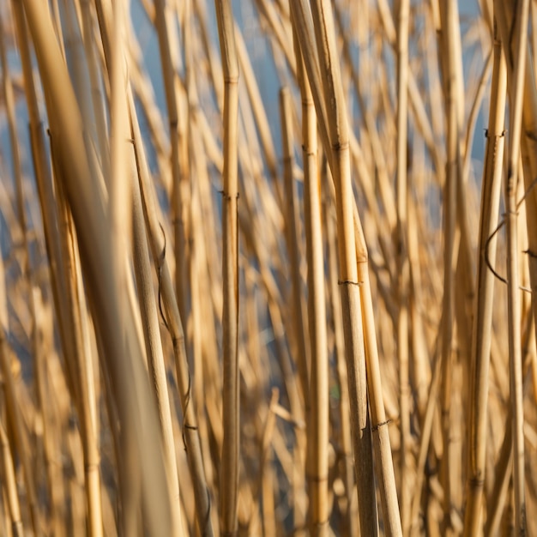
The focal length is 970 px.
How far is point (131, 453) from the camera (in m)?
0.28
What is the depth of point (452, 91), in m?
0.52
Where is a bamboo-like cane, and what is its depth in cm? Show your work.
Location: (314, 317)
Edge pixels: (300, 60), (321, 533)
Apparent size = √((321 − 300)² + (533 − 60)²) = 473 px
Physical size ≈ 22.0 cm
Distance = focal length × physical size ÷ apparent size = 970 × 22.0 ÷ 473 = 45.1 cm
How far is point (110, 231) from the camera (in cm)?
27.3
